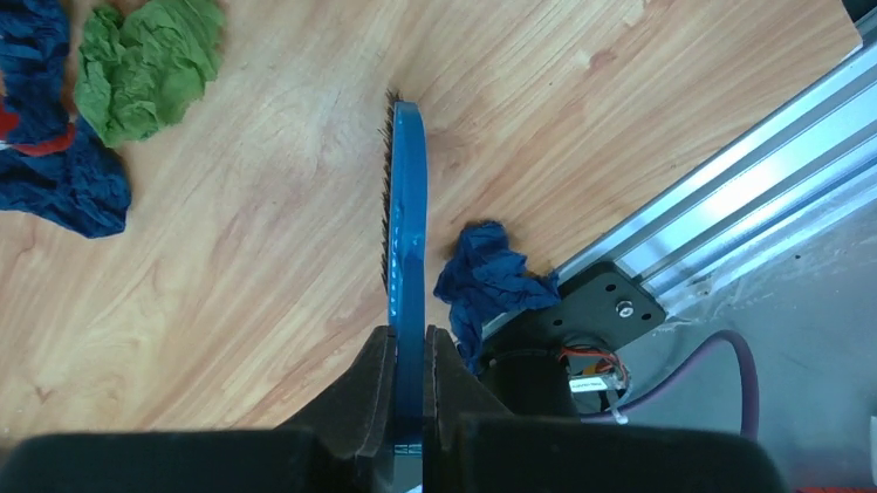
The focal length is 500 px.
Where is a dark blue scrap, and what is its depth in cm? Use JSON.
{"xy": [66, 186], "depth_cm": 23.1}
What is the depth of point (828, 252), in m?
0.29
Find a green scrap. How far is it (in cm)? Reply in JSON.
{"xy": [148, 64], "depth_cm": 19.9}
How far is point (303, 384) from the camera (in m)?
0.38
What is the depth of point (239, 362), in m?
0.36
